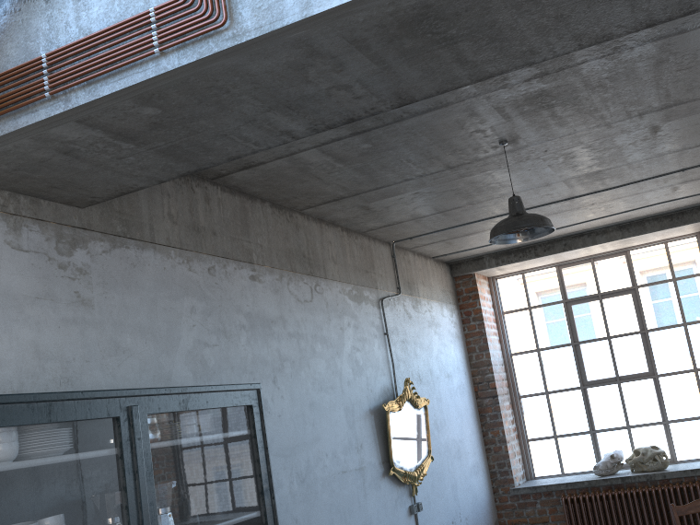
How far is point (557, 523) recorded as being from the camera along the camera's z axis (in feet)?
34.1

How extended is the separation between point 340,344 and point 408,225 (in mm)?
1720

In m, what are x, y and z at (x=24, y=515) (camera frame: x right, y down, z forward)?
(-1.28, 1.00, 3.20)

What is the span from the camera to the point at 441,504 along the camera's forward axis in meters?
8.98

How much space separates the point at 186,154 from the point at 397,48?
1.34 meters

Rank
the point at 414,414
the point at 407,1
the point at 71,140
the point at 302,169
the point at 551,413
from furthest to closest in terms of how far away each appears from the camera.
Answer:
the point at 551,413 → the point at 414,414 → the point at 302,169 → the point at 71,140 → the point at 407,1

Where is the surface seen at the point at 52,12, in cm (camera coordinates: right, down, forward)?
(-128, -108, 349)

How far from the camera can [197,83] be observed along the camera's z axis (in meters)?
3.33

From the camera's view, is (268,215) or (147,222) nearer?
(147,222)

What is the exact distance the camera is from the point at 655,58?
16.8 ft

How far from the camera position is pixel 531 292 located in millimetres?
11640

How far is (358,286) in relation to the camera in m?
8.21

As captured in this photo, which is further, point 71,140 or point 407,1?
point 71,140

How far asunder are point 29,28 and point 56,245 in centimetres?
135

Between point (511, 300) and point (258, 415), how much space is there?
24.5ft

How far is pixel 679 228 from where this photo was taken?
33.6 feet

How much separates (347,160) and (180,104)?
2.74m

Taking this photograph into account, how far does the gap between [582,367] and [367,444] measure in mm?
4749

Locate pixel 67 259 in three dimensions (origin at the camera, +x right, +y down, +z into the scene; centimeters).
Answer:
(-158, -2, 454)

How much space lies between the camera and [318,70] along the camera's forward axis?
3397 mm

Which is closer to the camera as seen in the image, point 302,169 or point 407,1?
point 407,1

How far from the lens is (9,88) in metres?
3.51

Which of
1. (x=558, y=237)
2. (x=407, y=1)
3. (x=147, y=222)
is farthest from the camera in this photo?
(x=558, y=237)
